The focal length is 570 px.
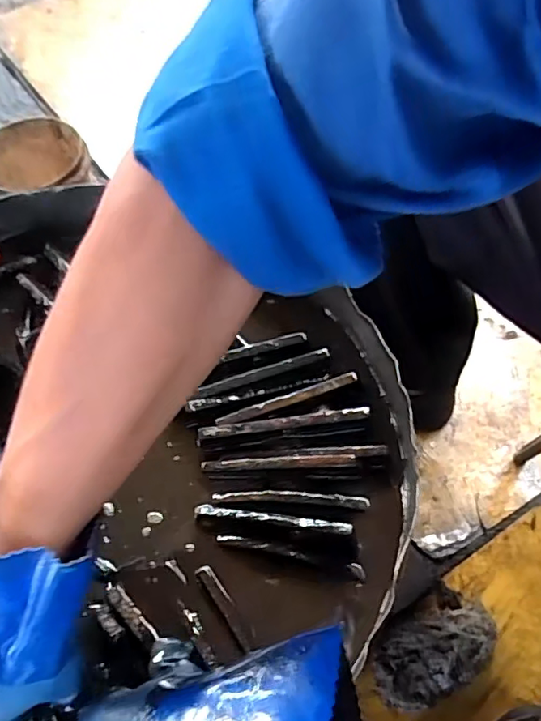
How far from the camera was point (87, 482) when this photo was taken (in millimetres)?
299

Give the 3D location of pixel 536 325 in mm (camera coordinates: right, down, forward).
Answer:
(284, -23, 628)

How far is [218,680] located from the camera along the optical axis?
29.7 centimetres

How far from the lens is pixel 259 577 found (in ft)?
1.468

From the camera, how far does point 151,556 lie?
1.498ft

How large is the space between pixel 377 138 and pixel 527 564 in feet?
2.468

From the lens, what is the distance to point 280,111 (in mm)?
230

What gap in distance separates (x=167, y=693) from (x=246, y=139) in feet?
0.975

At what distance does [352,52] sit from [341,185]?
0.152ft

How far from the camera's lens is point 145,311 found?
0.279 m

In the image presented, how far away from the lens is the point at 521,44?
22.2cm

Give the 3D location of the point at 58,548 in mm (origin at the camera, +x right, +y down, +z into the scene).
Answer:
(-117, 108, 297)

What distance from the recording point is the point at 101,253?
0.895 ft

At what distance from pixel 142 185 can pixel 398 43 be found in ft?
0.368

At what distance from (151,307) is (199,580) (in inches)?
10.45

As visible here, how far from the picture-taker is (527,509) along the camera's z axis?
2.773 ft

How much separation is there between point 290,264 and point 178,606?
29.9 centimetres

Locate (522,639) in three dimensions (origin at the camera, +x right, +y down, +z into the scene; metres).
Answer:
(0.358, 0.403, 0.730)
